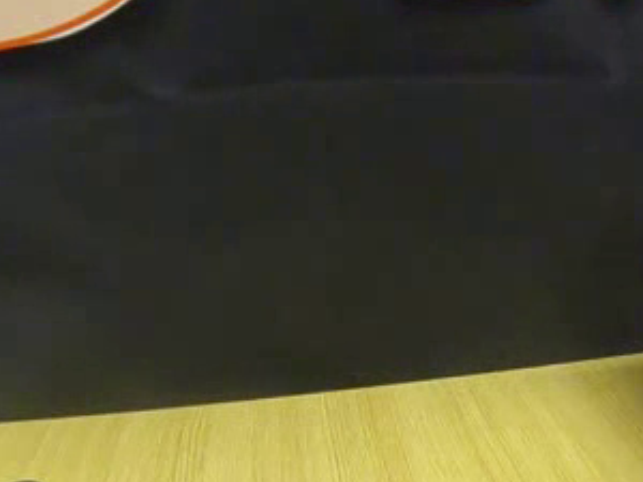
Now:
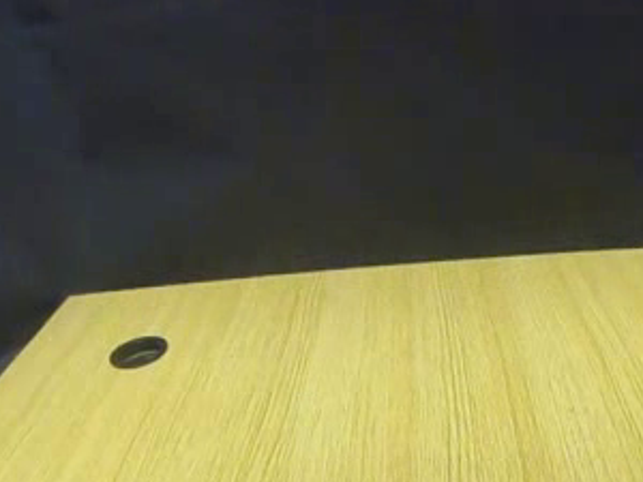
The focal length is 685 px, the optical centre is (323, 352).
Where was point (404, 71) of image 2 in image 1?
[287, 196]
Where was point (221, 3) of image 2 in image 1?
[93, 121]
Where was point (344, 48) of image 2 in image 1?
[223, 171]
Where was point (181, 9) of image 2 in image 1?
[50, 127]
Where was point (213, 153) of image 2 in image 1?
[84, 284]
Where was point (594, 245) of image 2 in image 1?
[486, 365]
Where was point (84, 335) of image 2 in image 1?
out of view
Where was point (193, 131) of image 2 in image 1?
[63, 261]
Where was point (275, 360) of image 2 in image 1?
out of view
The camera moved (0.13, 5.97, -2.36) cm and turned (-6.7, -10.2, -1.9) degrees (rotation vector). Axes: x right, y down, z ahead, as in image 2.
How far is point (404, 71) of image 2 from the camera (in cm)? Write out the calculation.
Match in image 1: (287, 196)
Lens distortion: too large to triangulate
Depth ≈ 45.8 cm
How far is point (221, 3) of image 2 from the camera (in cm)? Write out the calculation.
Match in image 1: (93, 121)
Lens distortion: too large to triangulate
Depth ≈ 42.3 cm
